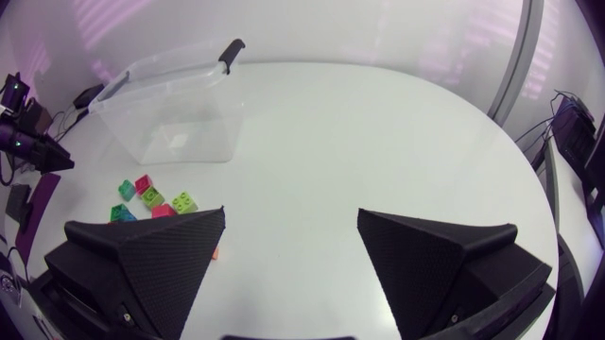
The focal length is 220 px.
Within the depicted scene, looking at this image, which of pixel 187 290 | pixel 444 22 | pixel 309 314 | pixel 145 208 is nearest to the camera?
pixel 187 290

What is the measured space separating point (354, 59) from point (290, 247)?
0.627 meters

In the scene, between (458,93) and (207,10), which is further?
(458,93)

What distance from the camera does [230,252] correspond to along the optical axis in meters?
0.264

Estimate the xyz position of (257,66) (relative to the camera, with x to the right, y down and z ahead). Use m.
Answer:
(-0.121, -0.310, 0.666)

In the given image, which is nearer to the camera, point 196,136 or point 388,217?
point 388,217

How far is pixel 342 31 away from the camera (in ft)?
1.910

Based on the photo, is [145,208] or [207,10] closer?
[145,208]

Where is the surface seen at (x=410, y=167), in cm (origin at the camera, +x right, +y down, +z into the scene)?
(21.0, 1.5, 34.7)

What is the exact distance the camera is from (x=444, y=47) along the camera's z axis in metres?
0.535

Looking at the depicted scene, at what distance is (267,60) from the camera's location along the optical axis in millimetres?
690

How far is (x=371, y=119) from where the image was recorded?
0.444 metres

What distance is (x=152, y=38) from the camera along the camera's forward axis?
24.31 inches

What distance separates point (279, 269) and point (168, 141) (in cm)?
27.8

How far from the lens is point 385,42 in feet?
1.907

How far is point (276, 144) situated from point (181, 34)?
2.028 feet

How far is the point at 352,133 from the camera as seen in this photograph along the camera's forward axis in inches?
16.27

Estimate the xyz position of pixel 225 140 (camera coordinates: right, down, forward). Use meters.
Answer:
(-0.111, -0.031, 0.337)

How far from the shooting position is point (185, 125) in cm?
30.3

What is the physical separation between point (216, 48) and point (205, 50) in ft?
0.083

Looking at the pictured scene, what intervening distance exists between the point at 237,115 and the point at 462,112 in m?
0.597

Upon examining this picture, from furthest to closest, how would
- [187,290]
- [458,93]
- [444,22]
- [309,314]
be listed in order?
[458,93]
[444,22]
[309,314]
[187,290]

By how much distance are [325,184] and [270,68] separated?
47.3 cm
